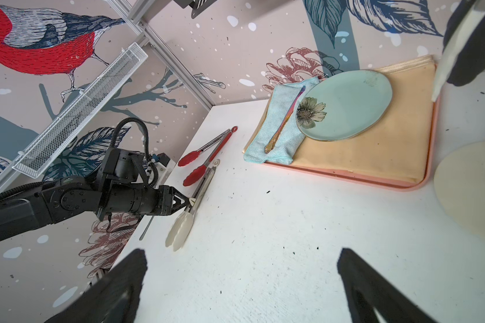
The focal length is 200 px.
The gap between the jaw tips and the teal plate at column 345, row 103 is about 18 inches.
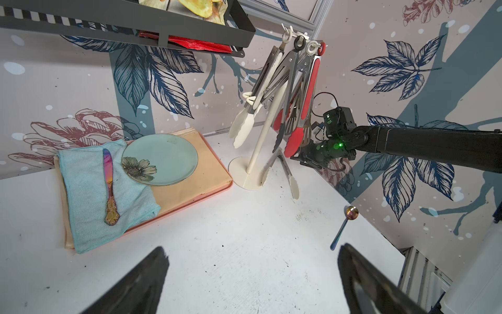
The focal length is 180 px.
The gap between the jaw tips and the rack at column 112, row 20 is about 13 inches.
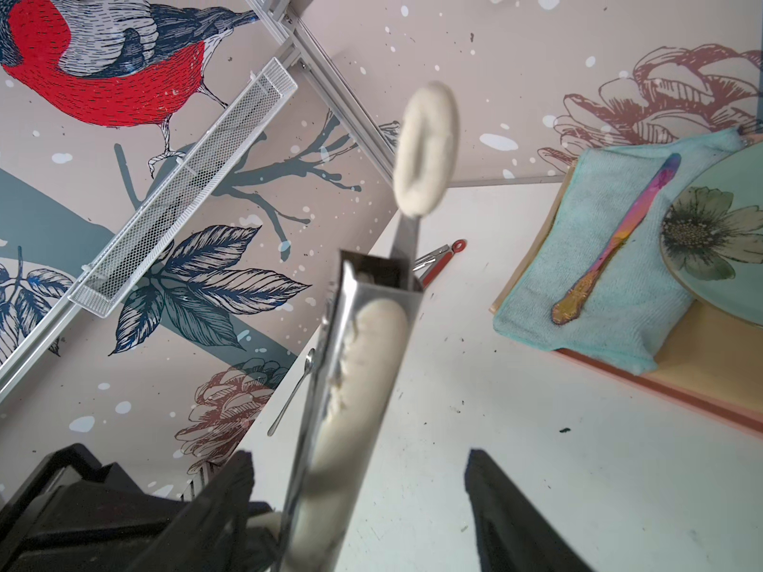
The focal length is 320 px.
The gap between the jaw tips and the blue cloth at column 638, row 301 is about 13 inches.
